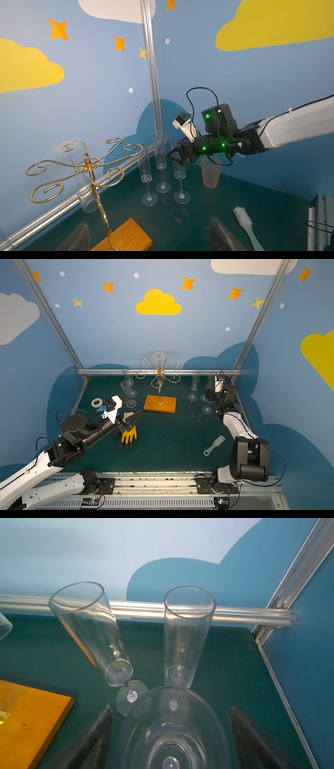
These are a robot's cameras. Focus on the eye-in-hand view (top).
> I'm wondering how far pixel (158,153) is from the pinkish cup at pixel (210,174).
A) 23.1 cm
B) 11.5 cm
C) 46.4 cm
A
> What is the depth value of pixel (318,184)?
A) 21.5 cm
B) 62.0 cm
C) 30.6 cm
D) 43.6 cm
B
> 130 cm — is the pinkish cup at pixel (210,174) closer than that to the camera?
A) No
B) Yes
B
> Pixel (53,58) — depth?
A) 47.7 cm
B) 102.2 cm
A
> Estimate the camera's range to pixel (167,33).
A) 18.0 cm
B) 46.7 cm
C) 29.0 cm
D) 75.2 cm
D
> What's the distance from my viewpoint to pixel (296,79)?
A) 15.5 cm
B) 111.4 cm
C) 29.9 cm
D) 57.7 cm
D
